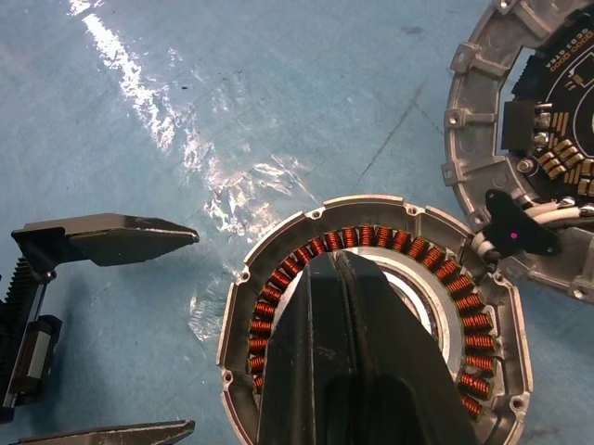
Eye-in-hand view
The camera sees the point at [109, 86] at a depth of 26.6 cm.
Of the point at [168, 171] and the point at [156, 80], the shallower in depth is the point at [168, 171].
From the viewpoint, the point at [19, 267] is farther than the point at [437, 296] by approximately 3.9 cm.
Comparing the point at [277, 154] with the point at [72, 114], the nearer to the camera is the point at [277, 154].
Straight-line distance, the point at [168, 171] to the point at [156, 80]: 8.4 cm.
